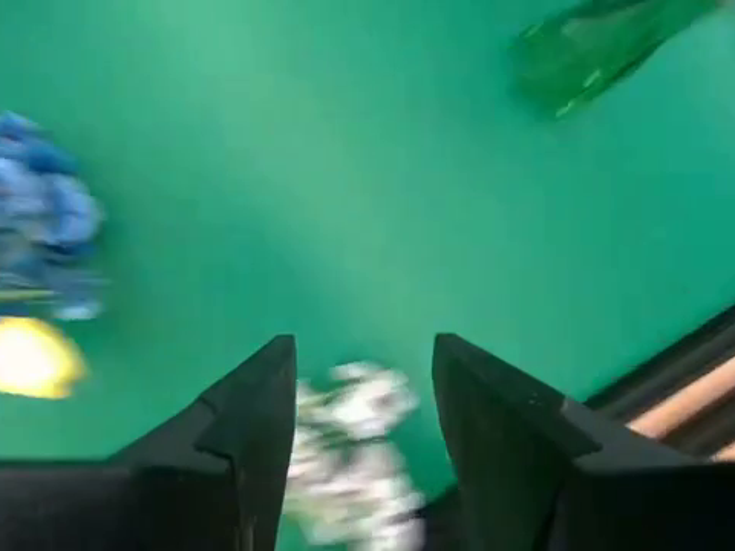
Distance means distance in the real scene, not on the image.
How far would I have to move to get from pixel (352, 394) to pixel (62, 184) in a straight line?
My estimate is 21.5 centimeters.

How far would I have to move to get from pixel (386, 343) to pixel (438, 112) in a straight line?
My estimate is 15.0 centimeters.

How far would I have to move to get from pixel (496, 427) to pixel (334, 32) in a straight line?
My estimate is 28.0 centimeters.

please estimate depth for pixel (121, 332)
Looks like 28.9 centimeters.

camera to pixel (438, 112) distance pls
The depth is 31.7 centimeters.

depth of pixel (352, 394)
That's 31.8 centimeters.

